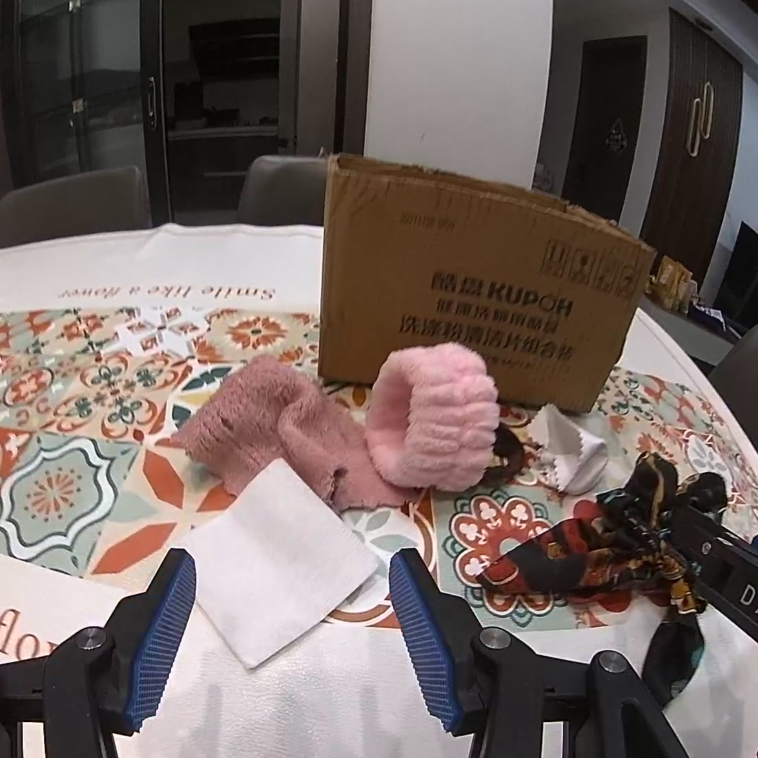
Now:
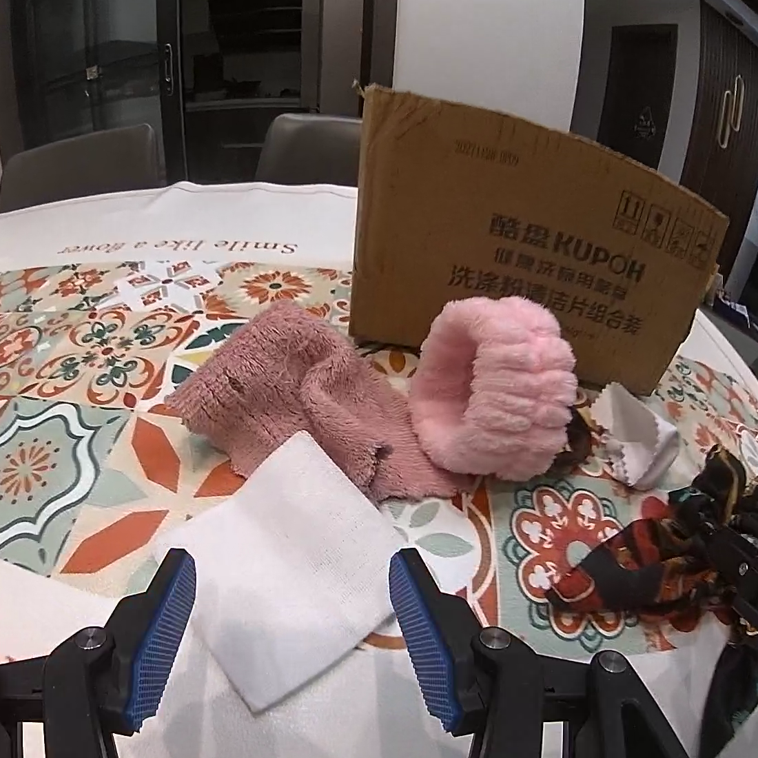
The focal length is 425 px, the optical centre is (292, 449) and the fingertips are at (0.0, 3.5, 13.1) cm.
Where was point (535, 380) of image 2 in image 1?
[460, 412]
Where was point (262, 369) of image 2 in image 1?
[246, 411]
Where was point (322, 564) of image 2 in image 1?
[297, 560]
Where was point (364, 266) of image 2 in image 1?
[328, 319]
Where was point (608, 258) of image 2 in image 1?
[538, 299]
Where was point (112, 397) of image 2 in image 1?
[123, 433]
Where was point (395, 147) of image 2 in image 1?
[350, 222]
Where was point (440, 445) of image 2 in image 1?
[389, 465]
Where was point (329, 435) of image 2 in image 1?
[299, 461]
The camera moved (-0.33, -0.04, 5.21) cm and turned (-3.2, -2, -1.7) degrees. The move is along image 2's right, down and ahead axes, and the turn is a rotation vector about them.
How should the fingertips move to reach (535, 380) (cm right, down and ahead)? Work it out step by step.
Match in image 1: (460, 412)
Lens distortion: too large to triangulate
Depth by eye ≈ 14.6 cm
Right of the camera ≈ 9.6 cm
Down from the camera ≈ -2.7 cm
From the fingertips = (right, down, depth) - fingertips = (9.6, -2.7, 14.6) - (0.0, 3.5, 13.1) = (9.6, -6.2, 1.5) cm
Between the fingers? no
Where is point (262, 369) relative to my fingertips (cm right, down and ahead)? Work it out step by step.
Match in image 1: (246, 411)
Lens distortion: small
Corrected for the turn = (246, 411) rotated by (3.2, 2, 1.7) degrees = (262, 386)
Parallax in y = 386 - 369 = 17 px
Pixels from centre = 386 - 449 = -63 px
Depth = (focal length * move down - pixels from centre * move ahead) / parallax = (425 * (-0.04) - (-63) * 5.21) / 17 = (-17 - (-328.23)) / 17 = 311.23 / 17 = 18.3 cm
Right of the camera = (x - centre x) * depth / focal length = (262 - 292) * 18.3 / 425 = -1.3 cm
Down from the camera = (y - centre y) * depth / focal length = (369 - 449) * 18.3 / 425 = -3.4 cm
From the fingertips = (right, down, depth) - fingertips = (-1.3, -3.4, 18.3) - (0.0, 3.5, 13.1) = (-1.3, -6.9, 5.2) cm
Between the fingers? no
